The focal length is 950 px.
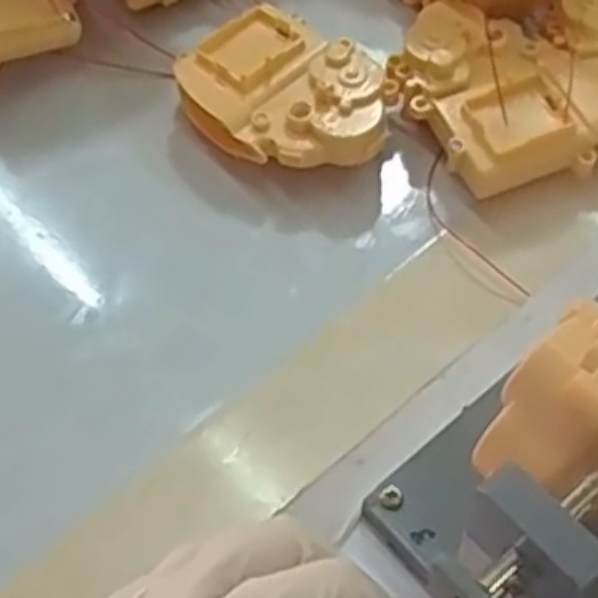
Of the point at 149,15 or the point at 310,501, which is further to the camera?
the point at 149,15

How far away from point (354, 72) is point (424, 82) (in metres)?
0.032

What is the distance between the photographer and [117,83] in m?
0.468

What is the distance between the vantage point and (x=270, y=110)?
0.418m

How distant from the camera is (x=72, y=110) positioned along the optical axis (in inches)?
18.04

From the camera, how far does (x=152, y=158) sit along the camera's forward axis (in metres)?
0.442

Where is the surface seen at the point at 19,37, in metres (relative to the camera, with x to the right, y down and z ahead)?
(-0.128, -0.120, 0.436)

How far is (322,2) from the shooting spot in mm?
501

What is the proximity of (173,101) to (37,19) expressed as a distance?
0.071 metres

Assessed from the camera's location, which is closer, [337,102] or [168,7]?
[337,102]

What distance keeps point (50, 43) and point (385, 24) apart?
0.171 m

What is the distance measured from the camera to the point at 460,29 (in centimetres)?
42.5

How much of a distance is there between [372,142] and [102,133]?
0.431 feet

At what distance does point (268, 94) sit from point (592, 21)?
150 millimetres

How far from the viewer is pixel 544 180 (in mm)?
417

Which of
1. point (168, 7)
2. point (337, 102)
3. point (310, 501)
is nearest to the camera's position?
point (310, 501)

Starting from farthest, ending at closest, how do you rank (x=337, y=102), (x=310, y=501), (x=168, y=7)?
(x=168, y=7), (x=337, y=102), (x=310, y=501)

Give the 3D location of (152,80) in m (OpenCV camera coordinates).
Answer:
(-0.072, -0.108, 0.468)

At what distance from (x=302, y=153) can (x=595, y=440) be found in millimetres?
231

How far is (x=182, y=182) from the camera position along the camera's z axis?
43.5 centimetres

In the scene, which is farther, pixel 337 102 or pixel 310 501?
pixel 337 102

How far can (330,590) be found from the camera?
0.219 metres

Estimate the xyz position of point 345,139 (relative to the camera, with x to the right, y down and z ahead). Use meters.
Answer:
(0.020, -0.069, 0.409)
